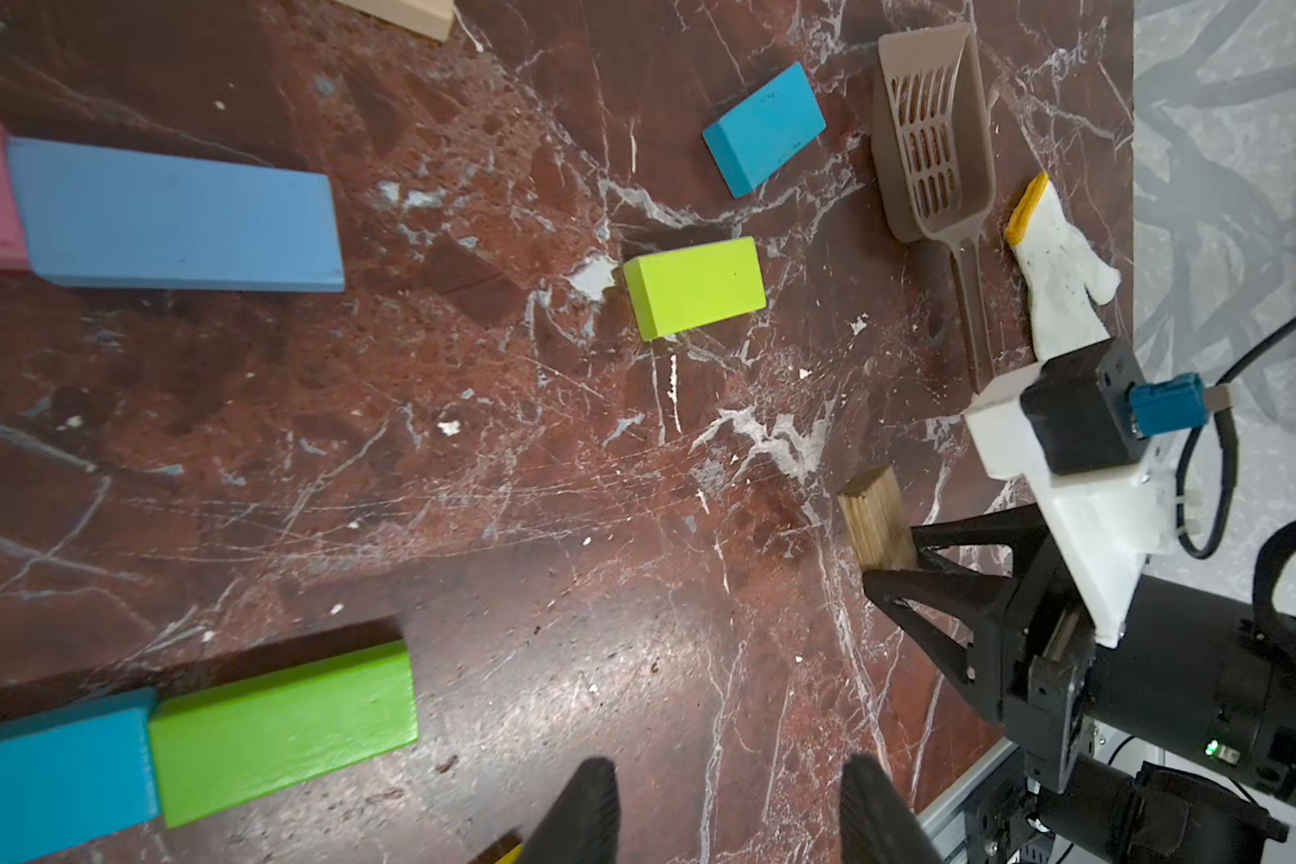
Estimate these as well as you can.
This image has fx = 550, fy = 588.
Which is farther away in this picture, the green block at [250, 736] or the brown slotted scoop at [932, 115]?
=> In this photo, of the green block at [250, 736] and the brown slotted scoop at [932, 115], the more distant one is the brown slotted scoop.
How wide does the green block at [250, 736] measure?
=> To grasp the green block at [250, 736], the gripper must open about 31 millimeters.
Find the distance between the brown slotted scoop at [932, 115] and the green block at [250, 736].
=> Taking depth into account, the brown slotted scoop at [932, 115] and the green block at [250, 736] are 419 millimeters apart.
